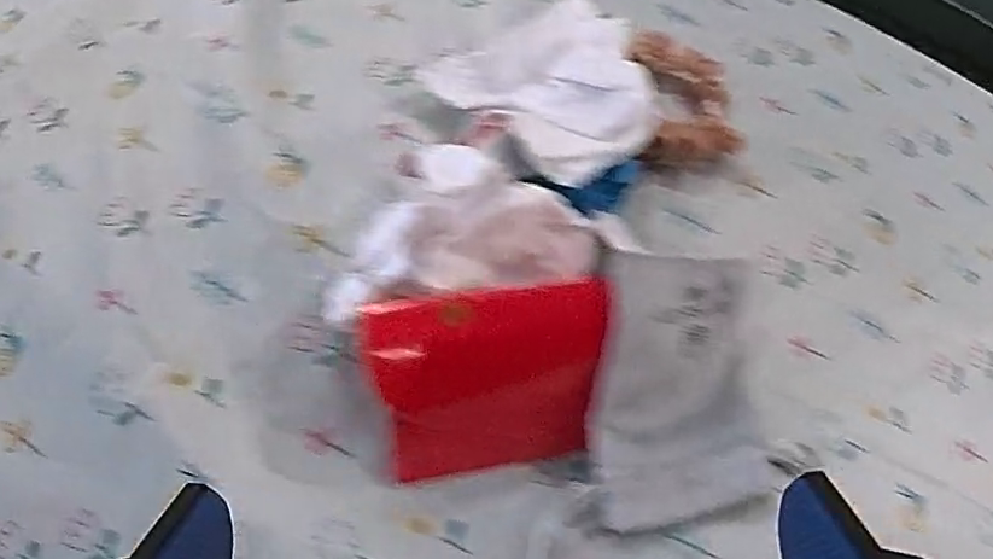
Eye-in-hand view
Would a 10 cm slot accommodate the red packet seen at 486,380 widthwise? yes
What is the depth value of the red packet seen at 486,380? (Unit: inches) about 9.0 in
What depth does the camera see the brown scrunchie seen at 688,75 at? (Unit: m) about 0.347 m
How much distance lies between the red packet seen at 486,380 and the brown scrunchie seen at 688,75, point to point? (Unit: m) about 0.201 m
